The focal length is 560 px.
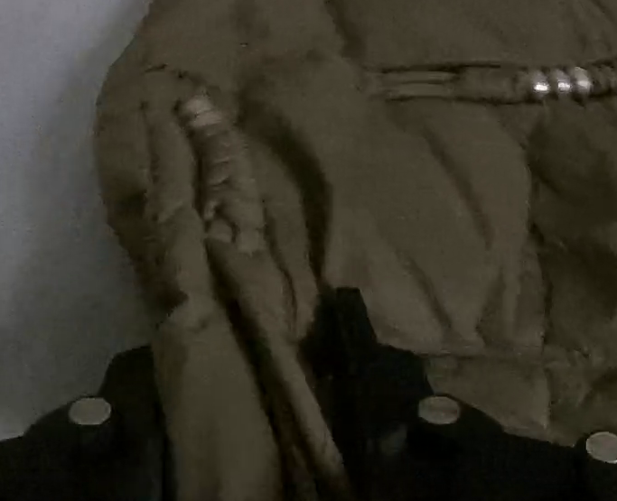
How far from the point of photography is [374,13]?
0.176 metres

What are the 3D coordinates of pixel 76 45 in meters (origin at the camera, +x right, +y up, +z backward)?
(-0.098, 0.084, -0.208)

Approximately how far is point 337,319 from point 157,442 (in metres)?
0.043

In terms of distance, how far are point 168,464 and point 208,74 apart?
0.110m

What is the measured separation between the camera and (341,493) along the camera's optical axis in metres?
0.088

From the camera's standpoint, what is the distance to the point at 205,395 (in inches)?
3.68

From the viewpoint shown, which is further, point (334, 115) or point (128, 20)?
point (128, 20)

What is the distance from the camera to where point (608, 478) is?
0.066 m

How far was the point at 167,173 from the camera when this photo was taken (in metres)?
0.130

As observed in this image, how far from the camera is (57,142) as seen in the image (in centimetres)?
18.3

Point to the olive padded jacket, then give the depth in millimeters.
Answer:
[541,118], 166 millimeters

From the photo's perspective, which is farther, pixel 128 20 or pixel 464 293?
pixel 128 20

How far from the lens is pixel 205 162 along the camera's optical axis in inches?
5.30

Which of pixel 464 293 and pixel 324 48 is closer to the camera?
pixel 464 293

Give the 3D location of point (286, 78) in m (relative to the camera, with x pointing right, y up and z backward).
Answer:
(-0.006, 0.048, -0.152)

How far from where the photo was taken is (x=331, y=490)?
0.090 m

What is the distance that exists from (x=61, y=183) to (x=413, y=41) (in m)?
0.128
